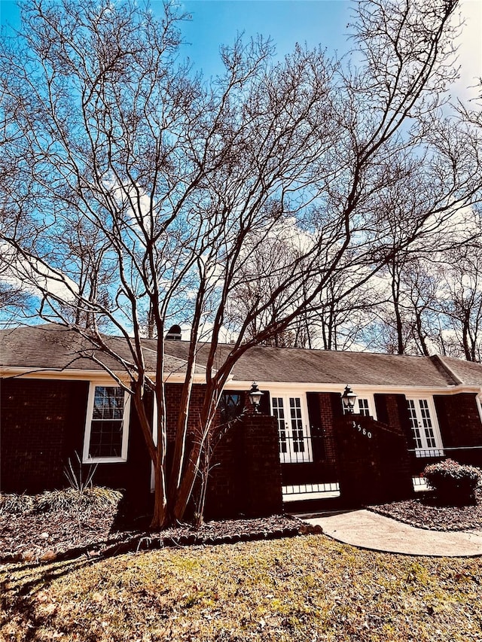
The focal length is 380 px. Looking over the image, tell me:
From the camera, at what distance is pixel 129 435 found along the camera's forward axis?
419 inches

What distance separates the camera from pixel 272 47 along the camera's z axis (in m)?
6.72

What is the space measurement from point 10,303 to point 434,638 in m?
8.22

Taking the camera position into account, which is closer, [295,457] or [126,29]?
[126,29]

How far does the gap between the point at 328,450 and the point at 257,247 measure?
828 cm

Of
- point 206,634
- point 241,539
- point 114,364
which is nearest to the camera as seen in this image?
point 206,634

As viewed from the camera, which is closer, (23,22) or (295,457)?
(23,22)

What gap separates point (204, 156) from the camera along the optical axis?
23.0ft

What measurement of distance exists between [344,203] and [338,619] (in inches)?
246

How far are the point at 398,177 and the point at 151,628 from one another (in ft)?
24.1

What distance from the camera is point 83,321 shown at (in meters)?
9.58

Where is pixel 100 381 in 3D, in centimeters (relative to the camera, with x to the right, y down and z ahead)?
(-405, 176, 1084)

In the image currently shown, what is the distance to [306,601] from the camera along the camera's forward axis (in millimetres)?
3848

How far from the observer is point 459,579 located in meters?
4.43

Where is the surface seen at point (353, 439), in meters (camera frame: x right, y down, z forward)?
(2.64, 2.78, 8.81)

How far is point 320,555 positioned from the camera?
5094 millimetres

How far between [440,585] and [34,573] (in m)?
4.91

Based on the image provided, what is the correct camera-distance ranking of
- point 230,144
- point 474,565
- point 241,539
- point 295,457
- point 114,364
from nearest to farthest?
point 474,565, point 241,539, point 230,144, point 114,364, point 295,457

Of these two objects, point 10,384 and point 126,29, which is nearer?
point 126,29

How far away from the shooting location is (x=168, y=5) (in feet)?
20.7

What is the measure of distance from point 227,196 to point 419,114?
366 centimetres

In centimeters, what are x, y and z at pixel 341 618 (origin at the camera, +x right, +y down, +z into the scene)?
(96, 283, 357)

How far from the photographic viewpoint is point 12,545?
19.4ft
